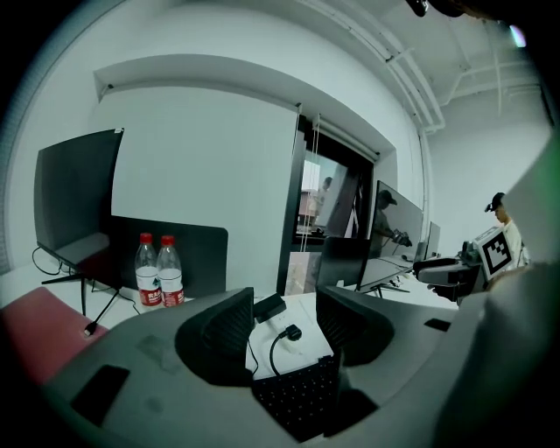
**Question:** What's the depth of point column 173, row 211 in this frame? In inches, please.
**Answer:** It's about 18 in away.

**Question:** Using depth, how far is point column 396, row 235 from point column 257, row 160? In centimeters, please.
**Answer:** Around 69 cm, point to point.

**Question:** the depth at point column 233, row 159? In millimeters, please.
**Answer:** Approximately 539 mm.

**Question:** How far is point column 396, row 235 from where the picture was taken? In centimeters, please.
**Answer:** It's roughly 43 cm from the lens.

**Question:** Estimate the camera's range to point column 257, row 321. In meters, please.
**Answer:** Maybe 0.29 m.

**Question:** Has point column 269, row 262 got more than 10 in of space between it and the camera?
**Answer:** Yep

